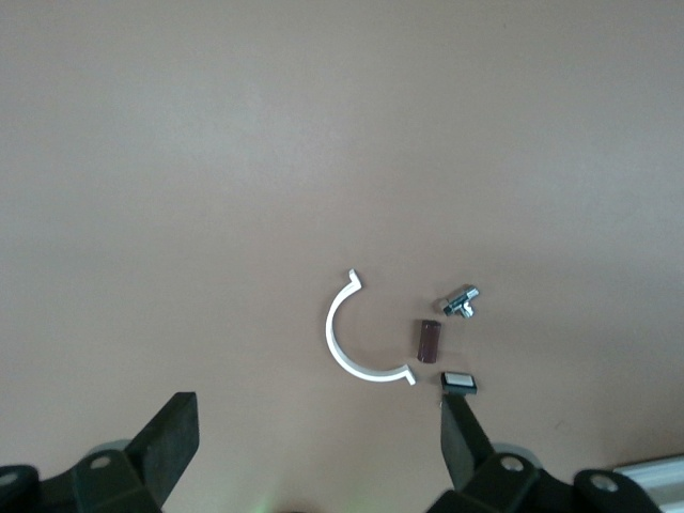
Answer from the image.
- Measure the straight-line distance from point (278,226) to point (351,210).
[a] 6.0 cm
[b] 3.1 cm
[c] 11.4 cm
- c
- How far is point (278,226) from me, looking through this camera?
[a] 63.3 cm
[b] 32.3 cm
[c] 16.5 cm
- a
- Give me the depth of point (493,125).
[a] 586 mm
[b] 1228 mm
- a
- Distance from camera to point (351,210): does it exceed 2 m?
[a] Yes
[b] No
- b
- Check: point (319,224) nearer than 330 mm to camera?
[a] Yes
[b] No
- b
